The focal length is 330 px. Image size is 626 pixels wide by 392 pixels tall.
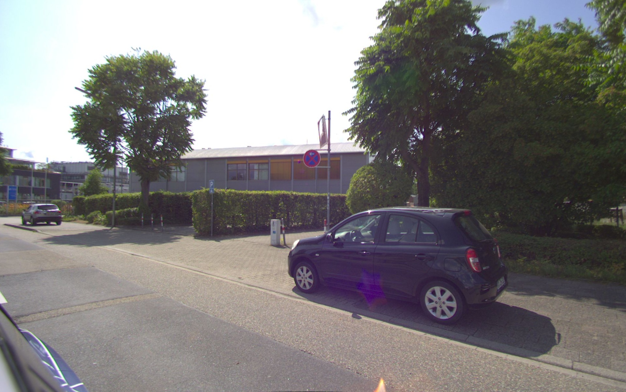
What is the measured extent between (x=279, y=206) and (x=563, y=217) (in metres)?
13.1

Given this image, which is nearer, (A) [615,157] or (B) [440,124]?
(A) [615,157]

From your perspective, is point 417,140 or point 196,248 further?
point 196,248

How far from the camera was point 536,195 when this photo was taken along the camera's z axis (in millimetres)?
9262

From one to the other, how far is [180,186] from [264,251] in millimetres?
31746

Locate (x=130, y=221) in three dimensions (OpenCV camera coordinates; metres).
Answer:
(-12.38, 1.79, 22.65)

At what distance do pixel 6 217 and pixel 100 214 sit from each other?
30208 mm

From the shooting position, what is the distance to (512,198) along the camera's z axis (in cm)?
914

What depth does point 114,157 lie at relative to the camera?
950 inches

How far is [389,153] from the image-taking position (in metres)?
10.7

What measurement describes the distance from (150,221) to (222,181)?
19438mm

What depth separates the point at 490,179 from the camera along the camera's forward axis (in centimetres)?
910

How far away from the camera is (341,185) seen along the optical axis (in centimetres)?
3479

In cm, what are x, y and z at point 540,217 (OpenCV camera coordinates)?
(638, 60, 892)

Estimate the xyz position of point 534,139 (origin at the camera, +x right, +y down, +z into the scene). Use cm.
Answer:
(608, -143, 874)

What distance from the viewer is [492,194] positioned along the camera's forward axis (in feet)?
31.2

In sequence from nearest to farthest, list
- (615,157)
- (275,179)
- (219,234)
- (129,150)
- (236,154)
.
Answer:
(615,157)
(219,234)
(129,150)
(275,179)
(236,154)

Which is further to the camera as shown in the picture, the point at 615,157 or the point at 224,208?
the point at 224,208

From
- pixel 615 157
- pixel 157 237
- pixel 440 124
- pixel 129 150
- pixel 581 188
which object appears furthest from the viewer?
pixel 129 150

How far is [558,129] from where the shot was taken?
8.28 m

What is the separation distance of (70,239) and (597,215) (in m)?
23.3

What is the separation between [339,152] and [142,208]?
801 inches

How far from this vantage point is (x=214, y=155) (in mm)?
40645
